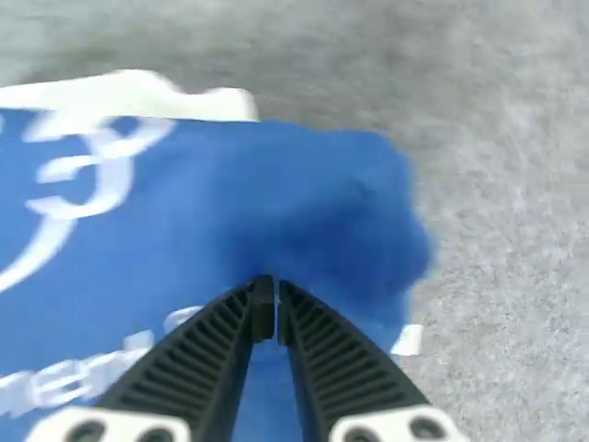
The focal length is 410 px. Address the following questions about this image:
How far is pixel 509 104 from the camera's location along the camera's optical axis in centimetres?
21.1

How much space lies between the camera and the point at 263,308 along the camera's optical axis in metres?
0.119

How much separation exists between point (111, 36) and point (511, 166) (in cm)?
20.1

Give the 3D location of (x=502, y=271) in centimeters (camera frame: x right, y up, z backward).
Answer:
(10.6, -2.7, -22.2)

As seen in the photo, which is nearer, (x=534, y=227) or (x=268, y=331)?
(x=268, y=331)

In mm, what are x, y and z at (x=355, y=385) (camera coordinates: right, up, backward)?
(11, -35, -88)

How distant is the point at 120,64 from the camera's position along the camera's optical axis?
0.184 meters

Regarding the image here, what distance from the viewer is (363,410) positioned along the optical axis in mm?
81

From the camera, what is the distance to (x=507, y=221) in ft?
0.717

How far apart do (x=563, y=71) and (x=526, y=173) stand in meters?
0.055

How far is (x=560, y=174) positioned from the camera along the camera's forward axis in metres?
0.219

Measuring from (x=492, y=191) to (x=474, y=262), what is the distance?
38 millimetres

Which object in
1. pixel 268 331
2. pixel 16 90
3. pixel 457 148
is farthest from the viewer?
pixel 457 148

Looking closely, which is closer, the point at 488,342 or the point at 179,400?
the point at 179,400

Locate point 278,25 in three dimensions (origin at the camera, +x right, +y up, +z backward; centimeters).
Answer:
(-1.2, 9.0, -19.1)

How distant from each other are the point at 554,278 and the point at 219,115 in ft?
0.640

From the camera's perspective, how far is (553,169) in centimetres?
21.8

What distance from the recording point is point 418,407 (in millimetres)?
80

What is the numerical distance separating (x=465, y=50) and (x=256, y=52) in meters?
0.102

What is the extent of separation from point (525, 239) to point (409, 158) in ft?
0.257

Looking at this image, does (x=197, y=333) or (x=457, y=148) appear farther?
(x=457, y=148)

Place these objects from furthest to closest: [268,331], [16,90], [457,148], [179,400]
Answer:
[457,148]
[16,90]
[268,331]
[179,400]

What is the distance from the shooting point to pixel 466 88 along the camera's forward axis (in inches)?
8.14
